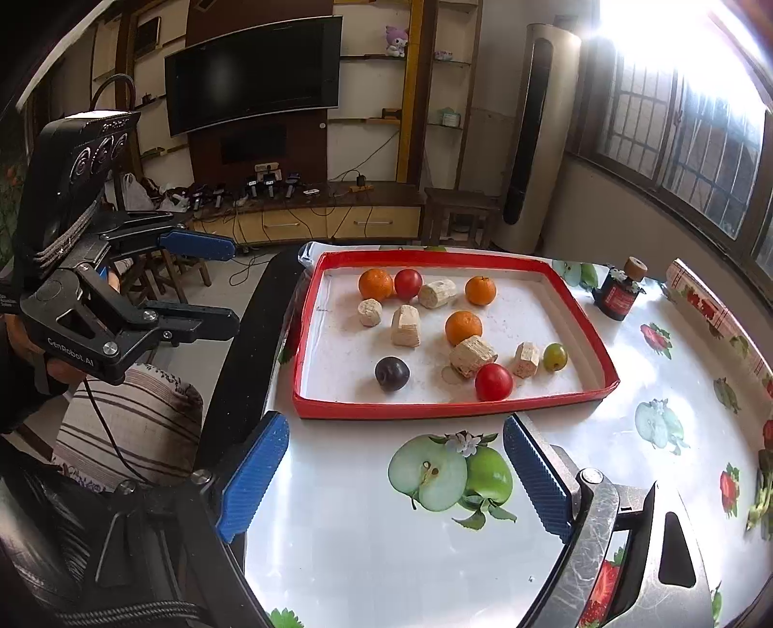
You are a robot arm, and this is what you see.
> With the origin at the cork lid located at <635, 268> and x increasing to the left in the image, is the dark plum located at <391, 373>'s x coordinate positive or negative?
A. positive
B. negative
A.
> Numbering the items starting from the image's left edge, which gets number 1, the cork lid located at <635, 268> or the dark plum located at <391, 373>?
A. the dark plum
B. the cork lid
A.
